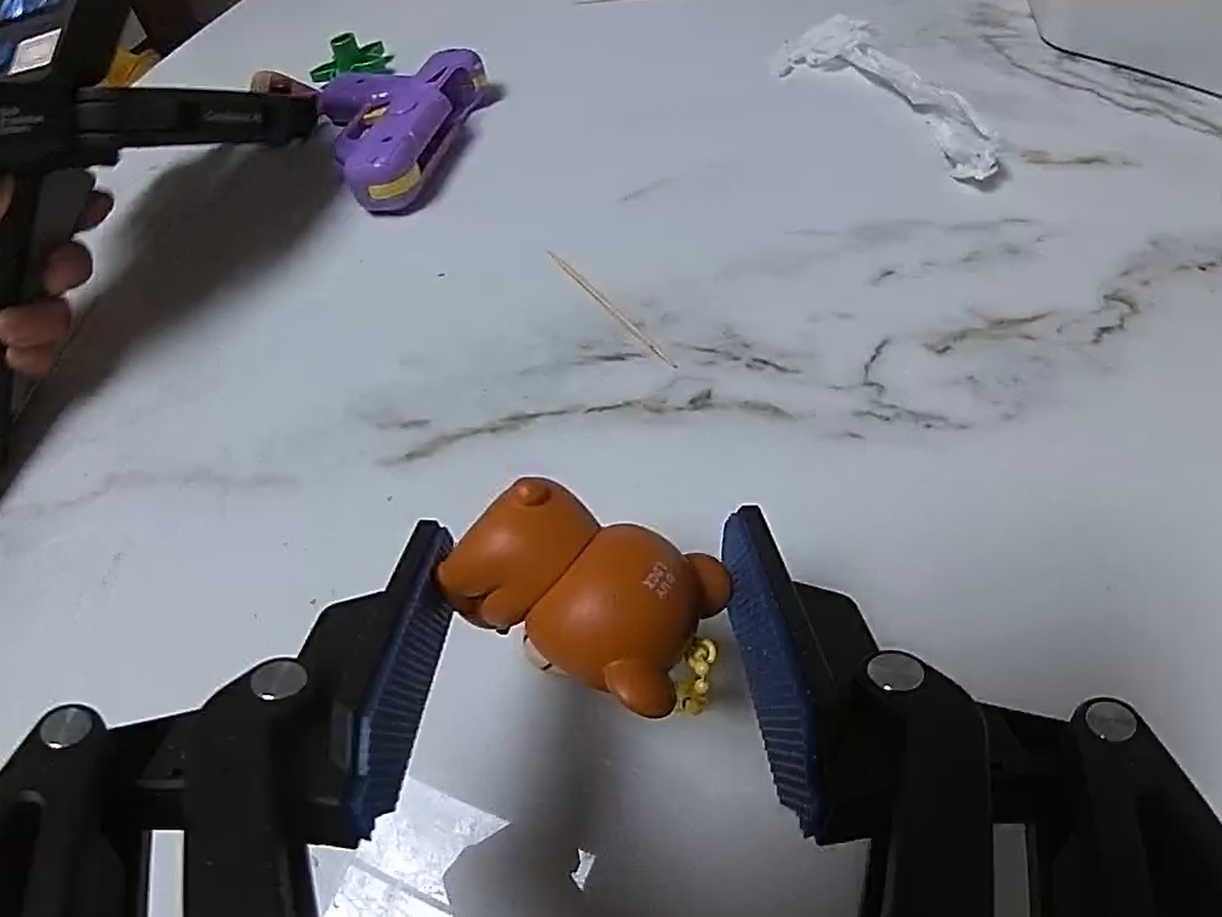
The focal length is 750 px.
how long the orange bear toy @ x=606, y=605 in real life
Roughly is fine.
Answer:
36 mm
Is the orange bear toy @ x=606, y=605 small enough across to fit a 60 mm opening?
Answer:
Yes
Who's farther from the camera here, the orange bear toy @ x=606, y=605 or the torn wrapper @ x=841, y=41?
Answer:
The torn wrapper
